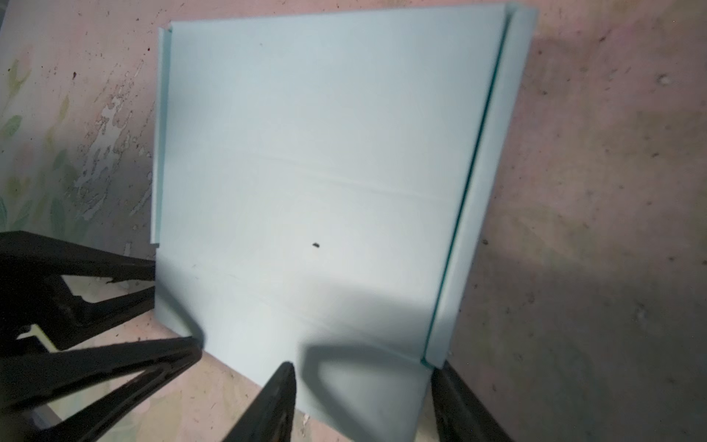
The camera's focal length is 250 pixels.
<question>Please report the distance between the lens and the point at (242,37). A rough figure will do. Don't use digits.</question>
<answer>ten centimetres</answer>
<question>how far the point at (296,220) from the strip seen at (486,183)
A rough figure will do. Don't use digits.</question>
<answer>seven centimetres</answer>
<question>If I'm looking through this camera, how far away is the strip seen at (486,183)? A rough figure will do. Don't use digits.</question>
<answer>seven centimetres</answer>
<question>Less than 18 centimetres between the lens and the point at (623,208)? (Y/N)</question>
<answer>Y</answer>
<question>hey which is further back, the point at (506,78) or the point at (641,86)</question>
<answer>the point at (641,86)</answer>
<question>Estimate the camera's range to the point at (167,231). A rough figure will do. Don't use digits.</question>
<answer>thirteen centimetres</answer>
